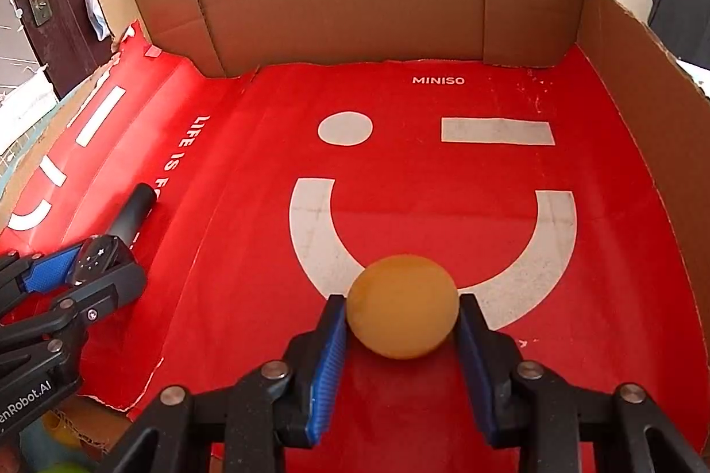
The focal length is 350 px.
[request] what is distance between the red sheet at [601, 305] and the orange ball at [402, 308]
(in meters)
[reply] 0.080 meters.
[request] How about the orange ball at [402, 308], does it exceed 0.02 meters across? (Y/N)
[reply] Y.
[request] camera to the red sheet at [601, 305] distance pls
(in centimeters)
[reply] 12.1 centimeters.
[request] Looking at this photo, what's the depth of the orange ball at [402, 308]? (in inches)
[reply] 4.4 inches.
